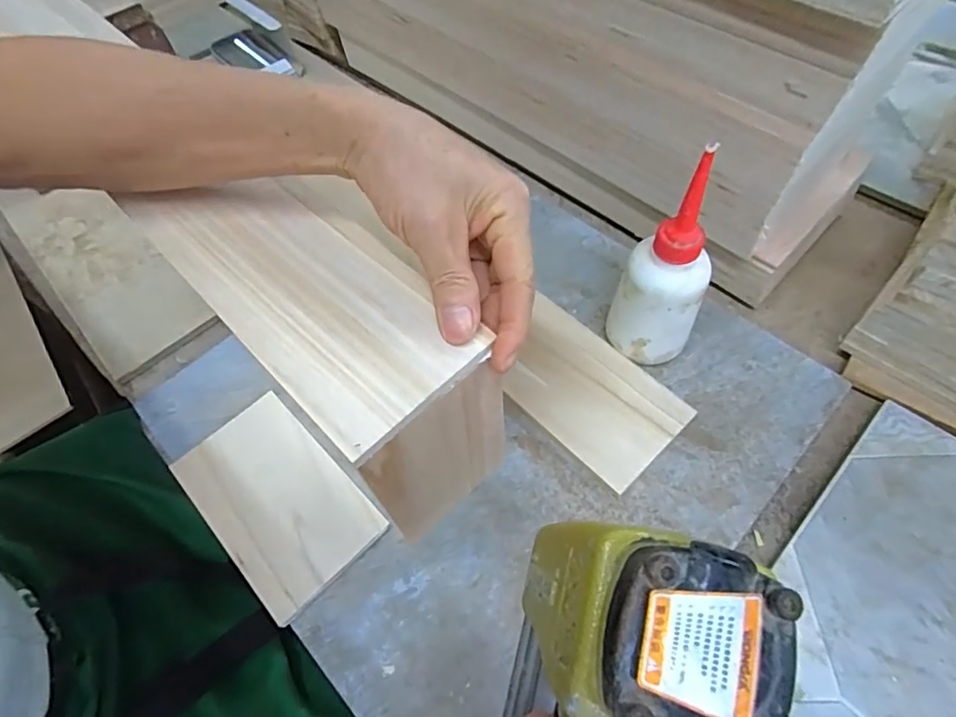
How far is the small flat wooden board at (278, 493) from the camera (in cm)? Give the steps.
Edges: (220, 428), (335, 577)
Real span ≈ 13.4 cm
Span in pixels = √((335 - 220)² + (577 - 428)²) = 188 px
Focal length ≈ 530 px
Distance from the camera = focal length × real span / span in pixels = 530 × 13.4 / 188 = 37.8 cm
